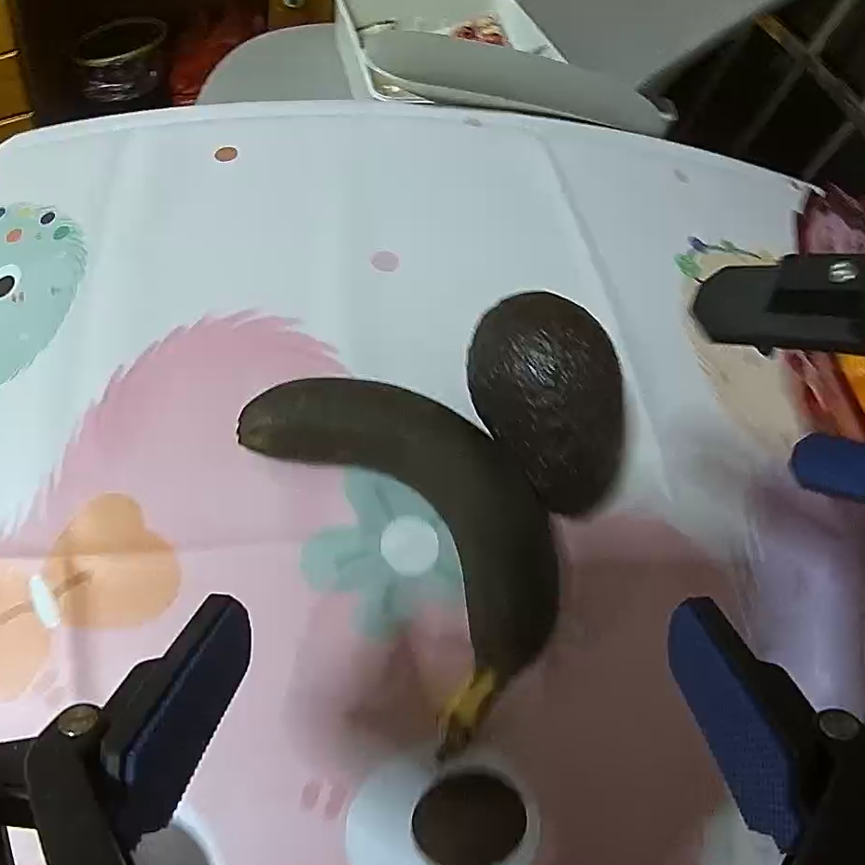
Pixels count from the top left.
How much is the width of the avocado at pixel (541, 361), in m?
0.053 m
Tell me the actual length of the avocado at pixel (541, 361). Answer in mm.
74 mm
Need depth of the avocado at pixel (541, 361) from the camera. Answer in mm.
187 mm
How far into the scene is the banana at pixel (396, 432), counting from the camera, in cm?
18.6 cm
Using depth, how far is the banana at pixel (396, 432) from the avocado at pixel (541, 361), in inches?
2.1 in
